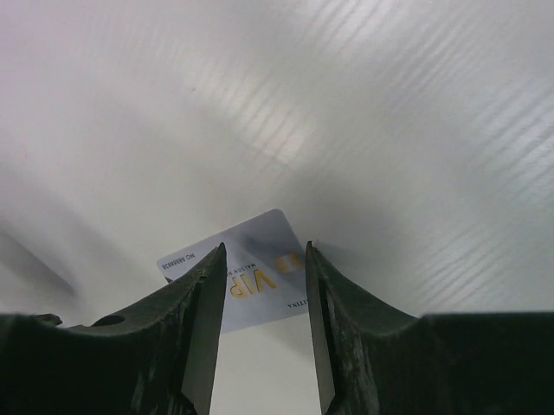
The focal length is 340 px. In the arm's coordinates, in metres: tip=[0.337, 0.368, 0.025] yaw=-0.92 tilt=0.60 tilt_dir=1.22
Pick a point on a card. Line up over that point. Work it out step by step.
Card: at (266, 276)
Going straight down, the gripper lands at: (272, 245)
Gap right in the image ≈ -0.004 m
Gap up in the image ≈ -0.017 m
Image right, in the arm's axes = (cos(yaw), sin(yaw)) = (cos(-0.92), sin(-0.92)) = (0.606, -0.796)
Image up, in the arm's axes = (-sin(yaw), cos(yaw)) = (0.796, 0.606)
Move = gap right × image right + gap up × image up = -0.004 × (0.606, -0.796) + (-0.017) × (0.796, 0.606) = (-0.016, -0.007) m
New position = tip + move = (0.337, 0.368) + (-0.016, -0.007) = (0.321, 0.361) m
Length of the move = √((-0.016)² + (-0.007)²) = 0.017 m
Already lined up (within 0.02 m)? 0.017 < 0.02, so yes
